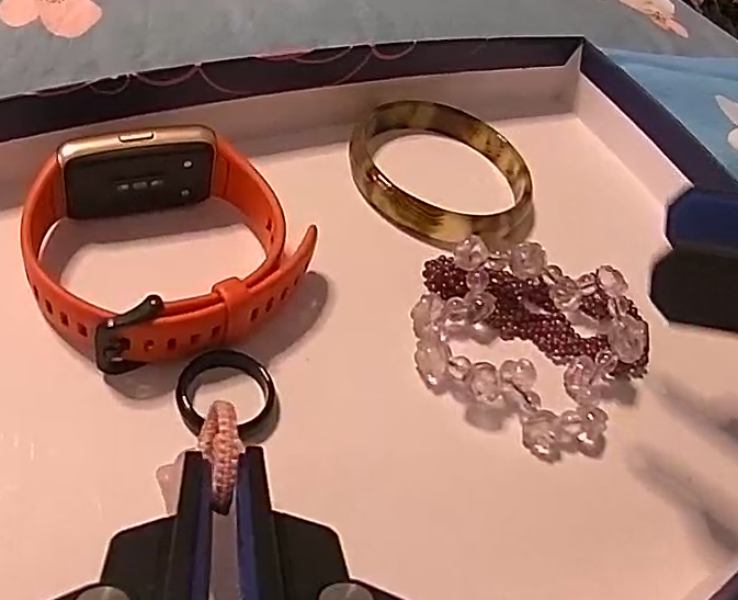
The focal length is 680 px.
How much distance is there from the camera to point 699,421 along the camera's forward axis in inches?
7.31

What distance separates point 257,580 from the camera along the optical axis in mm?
81

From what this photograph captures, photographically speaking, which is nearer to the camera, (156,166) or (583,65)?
(156,166)

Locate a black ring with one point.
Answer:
(227, 393)

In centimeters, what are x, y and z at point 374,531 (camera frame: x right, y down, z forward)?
(0.3, 5.0, 14.1)

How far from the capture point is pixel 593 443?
171 mm

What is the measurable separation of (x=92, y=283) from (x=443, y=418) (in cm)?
9.4

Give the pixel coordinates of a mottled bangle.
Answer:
[441, 179]

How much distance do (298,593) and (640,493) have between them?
0.117m

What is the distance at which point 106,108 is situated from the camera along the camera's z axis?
173mm

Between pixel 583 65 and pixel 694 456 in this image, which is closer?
pixel 694 456

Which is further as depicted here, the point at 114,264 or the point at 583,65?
the point at 583,65

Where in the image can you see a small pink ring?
(219,453)

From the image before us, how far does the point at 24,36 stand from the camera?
31.8 cm

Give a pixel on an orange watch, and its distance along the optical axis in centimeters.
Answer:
(154, 261), 17.0 centimeters

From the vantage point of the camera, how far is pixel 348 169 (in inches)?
8.37

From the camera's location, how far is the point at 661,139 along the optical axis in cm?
24.5

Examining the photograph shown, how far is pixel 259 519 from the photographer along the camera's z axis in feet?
0.310

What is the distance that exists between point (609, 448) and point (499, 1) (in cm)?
47.6

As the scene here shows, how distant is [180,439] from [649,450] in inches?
4.93

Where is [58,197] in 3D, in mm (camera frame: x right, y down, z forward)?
(-79, -27, 160)
